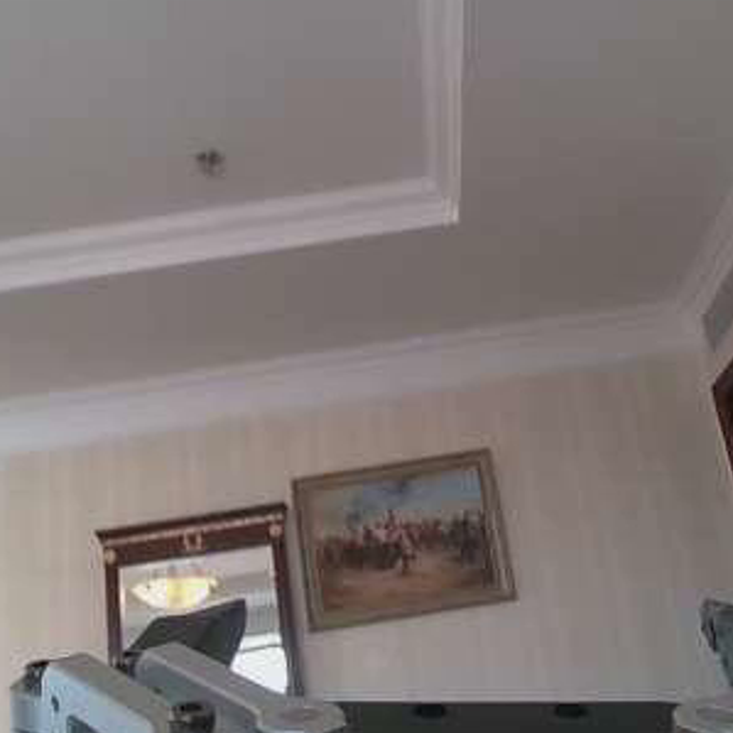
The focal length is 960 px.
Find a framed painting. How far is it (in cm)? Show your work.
Pixel: (405, 538)
Edges: (303, 555), (501, 524)
Apparent size = √((501 − 303)² + (555 − 524)²) = 200 px
Physical size ≈ 77.6 cm
Depth = focal length × physical size ÷ apparent size = 960 × 77.6 ÷ 200 = 372.5 cm
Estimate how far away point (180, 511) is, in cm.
378.5
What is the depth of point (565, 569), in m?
3.68
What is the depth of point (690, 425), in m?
3.86
